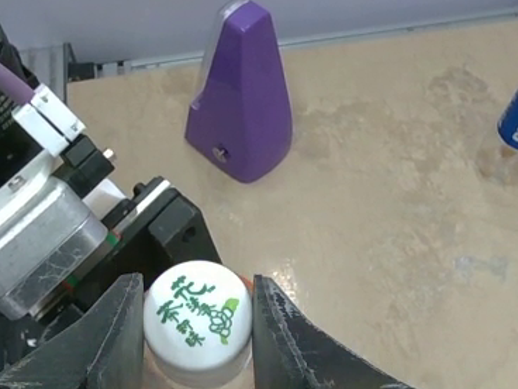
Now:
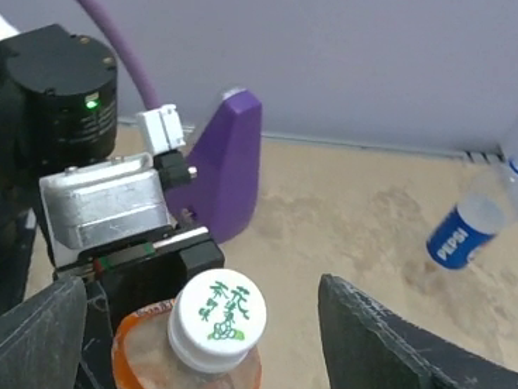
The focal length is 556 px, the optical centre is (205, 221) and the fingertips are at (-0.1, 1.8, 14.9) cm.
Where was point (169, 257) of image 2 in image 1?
[140, 237]
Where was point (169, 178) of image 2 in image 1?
[86, 178]
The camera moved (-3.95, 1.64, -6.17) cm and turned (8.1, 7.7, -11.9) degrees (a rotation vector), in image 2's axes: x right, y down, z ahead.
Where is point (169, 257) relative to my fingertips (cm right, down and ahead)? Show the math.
In image 1: (140, 237)
Lens distortion: small
Corrected for the turn = (140, 237) rotated by (-8.1, -7.7, 11.9) degrees = (51, 295)
Parallax in x = 51 - 169 = -118 px
Pixels from centre = 51 - 205 = -154 px
Depth = (focal length * move right - pixels from centre * move ahead) / parallax = (556 * (-3.95) - (-154) * (-6.17)) / (-118) = (-2196.2 - 950.18) / (-118) = -3146.38 / (-118) = 26.7 cm
Right of the camera = (x - centre x) * depth / focal length = (169 - 205) * 26.7 / 556 = -1.7 cm
Down from the camera = (y - centre y) * depth / focal length = (257 - 221) * 26.7 / 556 = 1.7 cm
Offset = (right, down, depth) - fingertips = (-1.7, 1.7, 26.7) - (-0.1, 1.8, 14.9) = (-1.6, -0.1, 11.8) cm
Would the fingertips close on that exact spot? no
